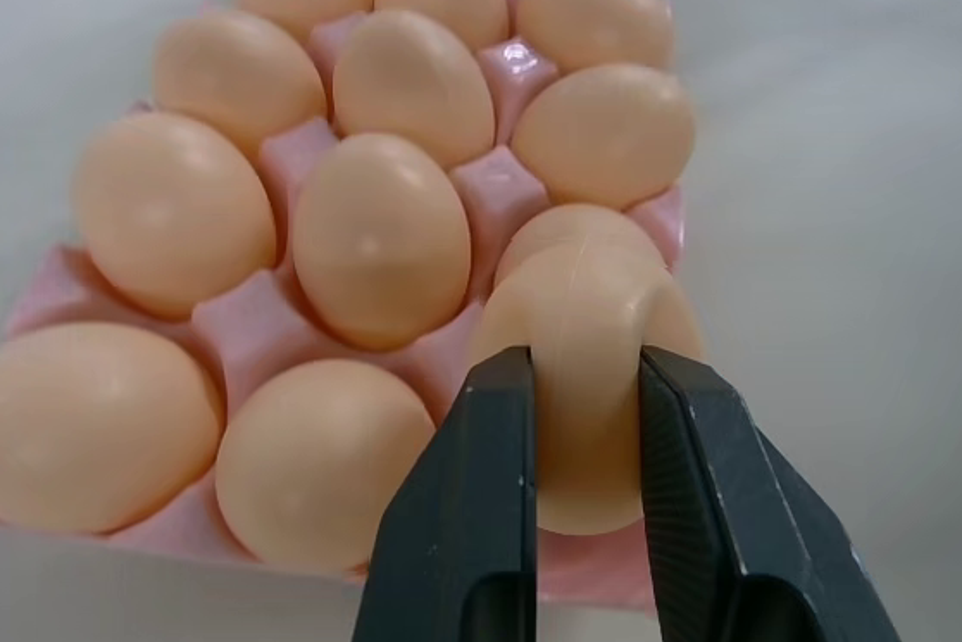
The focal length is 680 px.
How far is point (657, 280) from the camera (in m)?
0.099
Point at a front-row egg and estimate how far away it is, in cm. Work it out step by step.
Position in the image: (104, 418)
Endpoints: (102, 323), (102, 532)
Size in the image = 532 - 323 = 209 px
True size ≈ 3.8 cm
Depth = focal length × true size / size in the image = 680 × 3.8 / 209 = 12.4 cm
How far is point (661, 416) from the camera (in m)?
0.079
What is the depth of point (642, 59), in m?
0.194
